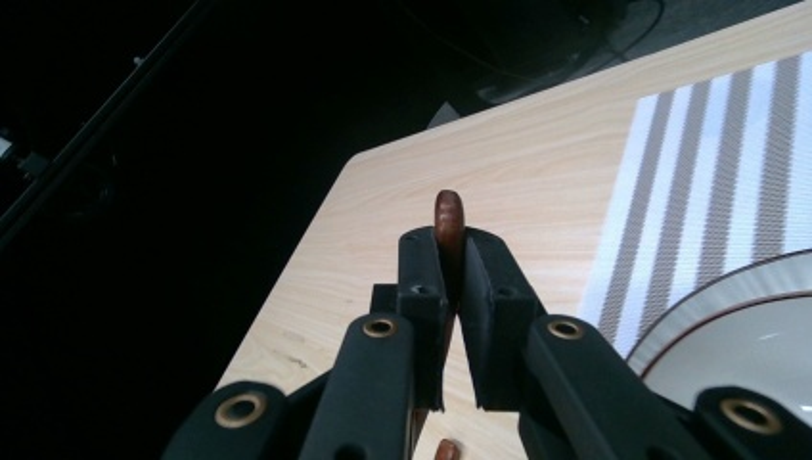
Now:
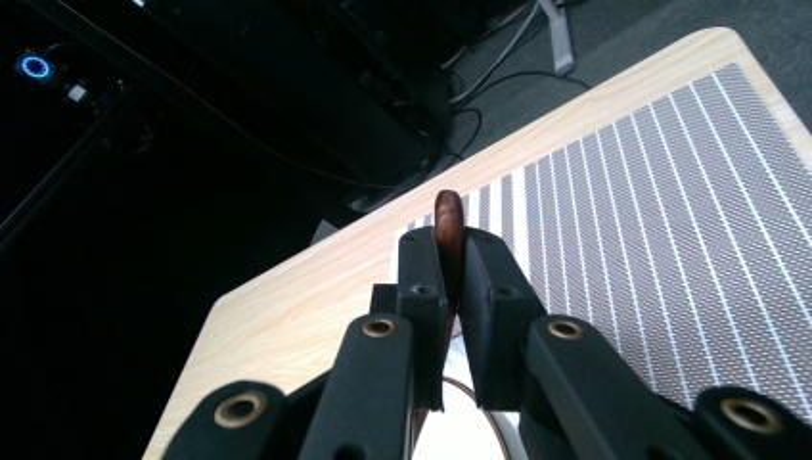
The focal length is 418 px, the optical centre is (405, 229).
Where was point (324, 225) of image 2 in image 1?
[446, 108]
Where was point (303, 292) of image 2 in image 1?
[473, 160]
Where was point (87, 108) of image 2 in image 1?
out of view
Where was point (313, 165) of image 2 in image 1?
[448, 38]
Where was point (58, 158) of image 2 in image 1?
out of view
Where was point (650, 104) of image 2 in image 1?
out of view
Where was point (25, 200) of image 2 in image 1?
[176, 22]
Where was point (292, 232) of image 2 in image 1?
[412, 110]
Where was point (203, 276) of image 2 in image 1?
[323, 137]
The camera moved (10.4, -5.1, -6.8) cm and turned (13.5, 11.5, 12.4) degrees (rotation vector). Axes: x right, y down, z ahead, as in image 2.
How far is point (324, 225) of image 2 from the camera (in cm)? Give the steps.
Match in image 1: (446, 108)
Lens distortion: small
Corrected for the turn = (446, 108) rotated by (-13.5, -11.5, -12.4) degrees = (346, 212)
Parallax in x = 346 − 324 = 22 px
Pixels from centre = 346 − 405 = -59 px
Depth = (focal length × move right − pixels from centre × move ahead) ÷ parallax = (418 × 10.4 − (-59) × (-6.8)) ÷ 22 = (4347.2 − 401.2) ÷ 22 = 3946 ÷ 22 = 179.4 cm
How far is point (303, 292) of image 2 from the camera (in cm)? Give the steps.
Match in image 1: (473, 160)
Lens distortion: small
Corrected for the turn = (473, 160) rotated by (-13.5, -11.5, -12.4) degrees = (383, 255)
Parallax in x = 383 − 303 = 80 px
Pixels from centre = 383 − 405 = -22 px
Depth = (focal length × move right − pixels from centre × move ahead) ÷ parallax = (418 × 10.4 − (-22) × (-6.8)) ÷ 80 = (4347.2 − 149.6) ÷ 80 = 4197.6 ÷ 80 = 52.5 cm
